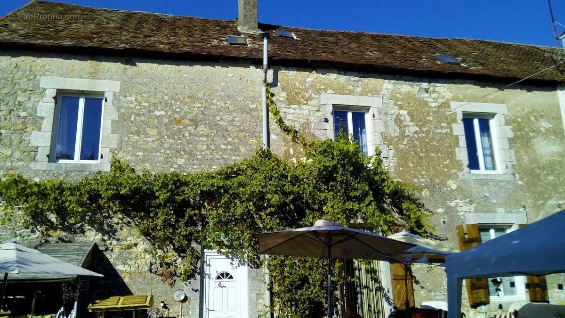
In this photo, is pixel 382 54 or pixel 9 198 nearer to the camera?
pixel 9 198

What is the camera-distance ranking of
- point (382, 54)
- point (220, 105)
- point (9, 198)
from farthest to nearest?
1. point (382, 54)
2. point (220, 105)
3. point (9, 198)

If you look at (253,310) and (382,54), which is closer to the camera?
(253,310)

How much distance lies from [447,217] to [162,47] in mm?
6029

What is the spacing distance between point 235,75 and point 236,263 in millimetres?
3377

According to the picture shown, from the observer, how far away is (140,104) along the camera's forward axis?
7.40 metres

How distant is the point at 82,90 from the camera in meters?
7.27

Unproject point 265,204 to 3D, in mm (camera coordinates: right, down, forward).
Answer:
(-279, 755, 7215)

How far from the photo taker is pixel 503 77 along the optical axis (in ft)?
28.9

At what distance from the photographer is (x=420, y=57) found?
9422mm

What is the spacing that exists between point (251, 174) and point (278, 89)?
1817 mm

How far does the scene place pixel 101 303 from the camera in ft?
19.5

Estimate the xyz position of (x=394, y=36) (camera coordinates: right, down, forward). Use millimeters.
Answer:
(2849, -3106, 10953)

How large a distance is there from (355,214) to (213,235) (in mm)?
2436

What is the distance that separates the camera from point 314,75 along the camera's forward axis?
8.26 metres

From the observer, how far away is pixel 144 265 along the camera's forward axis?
6.71m

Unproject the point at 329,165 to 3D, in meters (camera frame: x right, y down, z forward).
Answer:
(0.79, 0.10, 7.28)

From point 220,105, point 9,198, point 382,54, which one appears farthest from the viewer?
point 382,54

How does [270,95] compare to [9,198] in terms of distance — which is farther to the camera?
[270,95]

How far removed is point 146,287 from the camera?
6.61m

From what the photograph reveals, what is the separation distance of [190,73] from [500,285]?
679 centimetres

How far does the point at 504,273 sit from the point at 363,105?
480 cm

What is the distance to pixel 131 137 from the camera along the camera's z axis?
7.19 m
